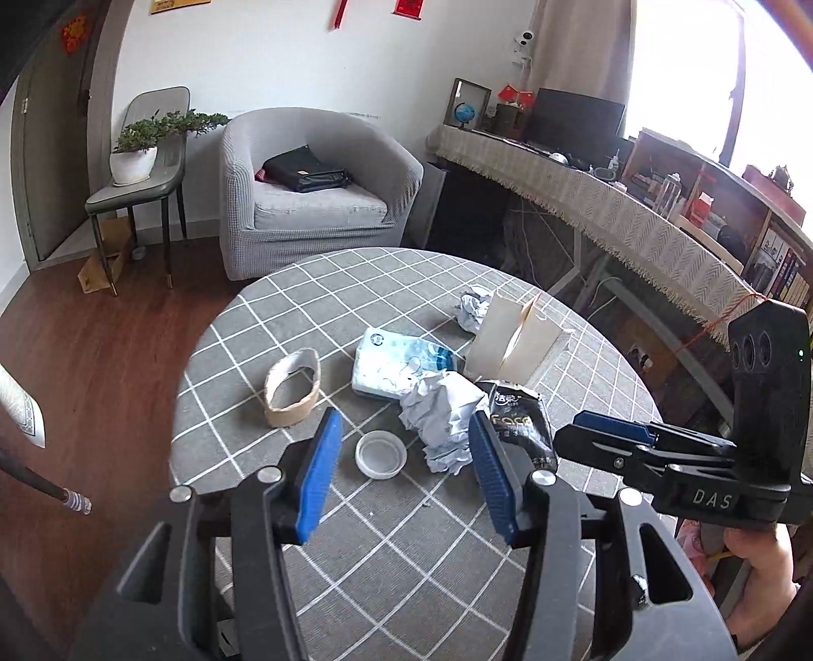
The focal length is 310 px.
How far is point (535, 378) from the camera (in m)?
0.241
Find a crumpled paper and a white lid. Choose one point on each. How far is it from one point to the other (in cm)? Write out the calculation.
Crumpled paper: pixel (443, 407), depth ≈ 17.5 cm
White lid: pixel (381, 453), depth ≈ 18.9 cm
Gap across the image ≈ 5.0 cm
Depth gap = 18.9 - 17.5 = 1.4 cm
Straight-line distance = √(gap across the image² + depth gap²) = √(5.0² + 1.4²) = 5.2 cm
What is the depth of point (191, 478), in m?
0.140
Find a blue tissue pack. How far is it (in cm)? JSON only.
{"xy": [401, 366], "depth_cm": 23.4}
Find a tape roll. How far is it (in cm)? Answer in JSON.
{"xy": [292, 389], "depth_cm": 21.2}
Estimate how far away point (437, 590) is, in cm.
12.8
